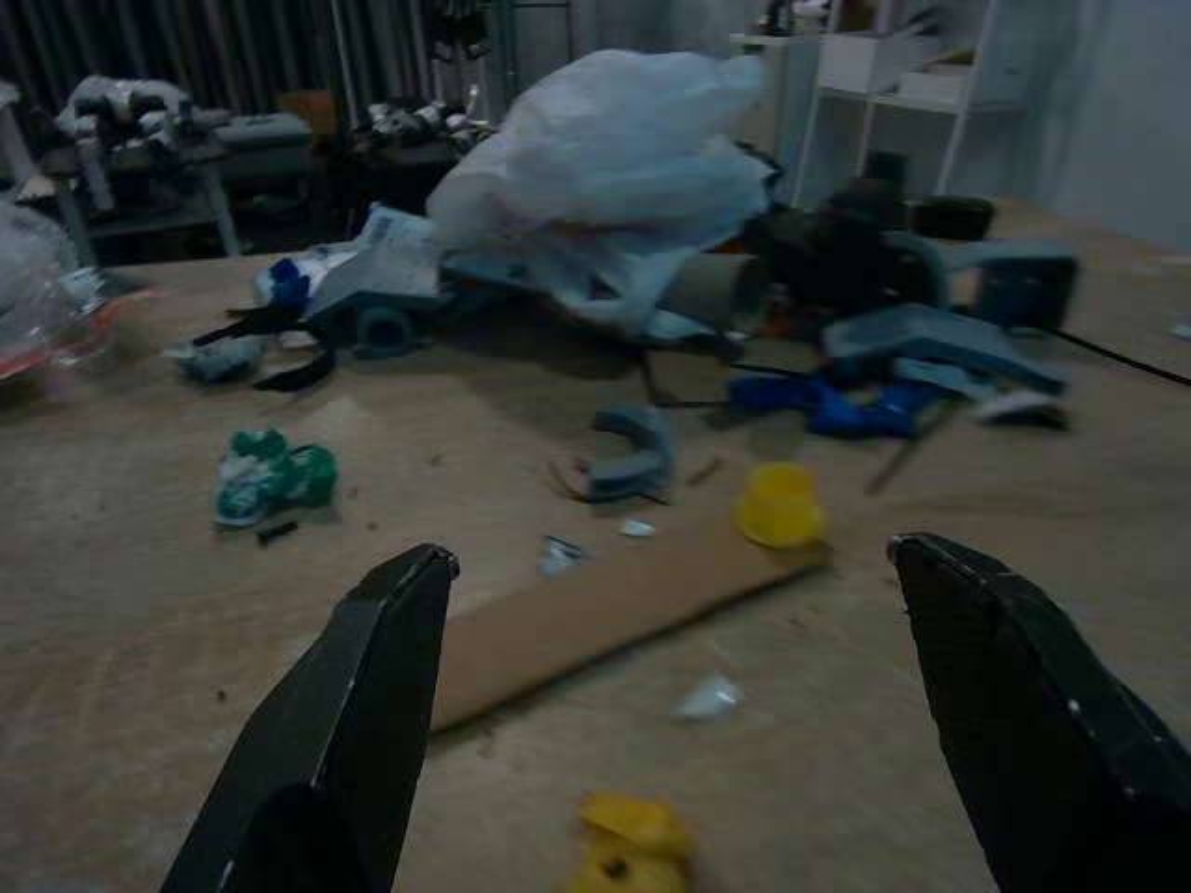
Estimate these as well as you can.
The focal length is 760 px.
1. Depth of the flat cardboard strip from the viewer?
About 24.3 cm.
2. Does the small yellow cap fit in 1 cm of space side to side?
Nope.
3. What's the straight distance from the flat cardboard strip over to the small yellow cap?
About 8.0 cm.
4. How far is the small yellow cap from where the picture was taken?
About 28.3 cm.
